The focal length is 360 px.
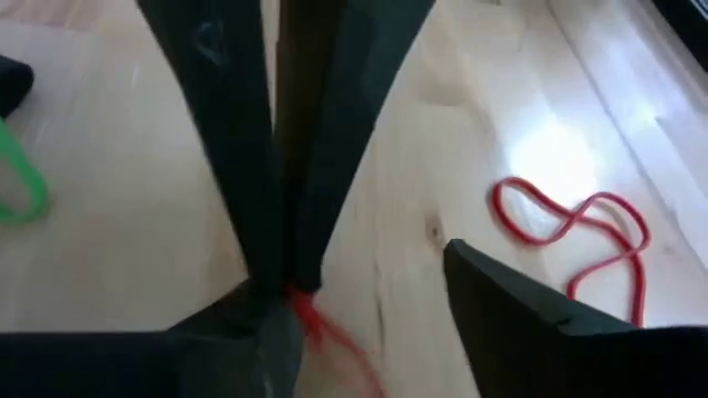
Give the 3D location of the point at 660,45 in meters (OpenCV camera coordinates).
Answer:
(0.243, -0.118, 0.281)

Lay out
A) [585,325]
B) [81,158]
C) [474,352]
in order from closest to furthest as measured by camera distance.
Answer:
[585,325], [474,352], [81,158]

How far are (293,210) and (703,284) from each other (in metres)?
0.207

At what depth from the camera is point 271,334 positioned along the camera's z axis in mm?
63

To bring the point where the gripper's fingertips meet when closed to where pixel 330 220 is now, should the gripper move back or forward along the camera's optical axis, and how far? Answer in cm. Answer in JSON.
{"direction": "back", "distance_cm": 4.0}

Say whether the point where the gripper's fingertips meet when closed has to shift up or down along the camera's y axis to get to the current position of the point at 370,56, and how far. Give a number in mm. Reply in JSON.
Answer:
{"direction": "up", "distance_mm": 40}

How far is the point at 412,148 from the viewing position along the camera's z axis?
0.513 feet

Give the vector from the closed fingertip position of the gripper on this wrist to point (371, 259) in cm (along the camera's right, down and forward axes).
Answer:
(-0.4, 0.4, 1.7)

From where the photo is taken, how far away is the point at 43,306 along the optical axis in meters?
0.093

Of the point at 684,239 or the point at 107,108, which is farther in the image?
the point at 684,239

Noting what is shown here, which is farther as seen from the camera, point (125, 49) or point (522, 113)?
point (522, 113)

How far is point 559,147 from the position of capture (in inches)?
7.31

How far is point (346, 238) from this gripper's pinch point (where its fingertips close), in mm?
23

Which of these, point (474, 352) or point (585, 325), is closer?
point (585, 325)

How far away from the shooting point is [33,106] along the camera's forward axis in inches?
4.63

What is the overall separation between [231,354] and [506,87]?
198 mm

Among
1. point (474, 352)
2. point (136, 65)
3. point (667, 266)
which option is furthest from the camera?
point (667, 266)

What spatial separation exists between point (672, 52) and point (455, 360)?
32.0 cm

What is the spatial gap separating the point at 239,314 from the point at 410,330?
72mm

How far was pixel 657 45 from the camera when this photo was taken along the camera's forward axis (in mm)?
279

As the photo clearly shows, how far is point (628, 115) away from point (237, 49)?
25.5 cm

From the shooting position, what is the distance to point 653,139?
215 mm

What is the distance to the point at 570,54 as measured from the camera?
0.769 ft

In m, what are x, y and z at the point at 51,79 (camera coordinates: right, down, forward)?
(-0.105, -0.040, 0.124)

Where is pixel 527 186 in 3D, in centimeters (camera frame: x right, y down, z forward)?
(8.0, -0.4, 16.4)

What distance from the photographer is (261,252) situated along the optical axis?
0.066 metres
